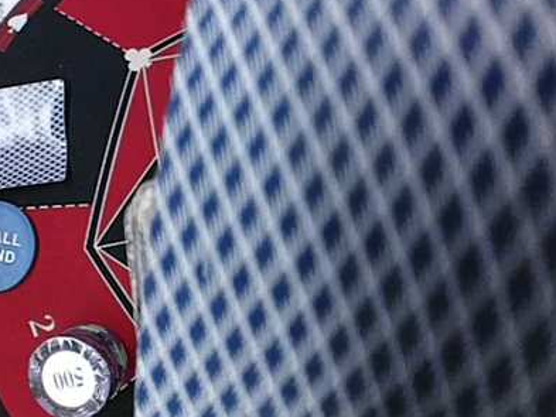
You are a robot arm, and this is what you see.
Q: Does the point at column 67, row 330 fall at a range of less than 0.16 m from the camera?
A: Nope
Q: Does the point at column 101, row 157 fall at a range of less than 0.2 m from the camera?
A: Nope
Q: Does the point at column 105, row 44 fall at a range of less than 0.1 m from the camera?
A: Nope
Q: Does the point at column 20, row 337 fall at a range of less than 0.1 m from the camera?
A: Nope
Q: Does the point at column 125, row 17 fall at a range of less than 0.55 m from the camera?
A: Yep
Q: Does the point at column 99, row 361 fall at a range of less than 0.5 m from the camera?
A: Yep
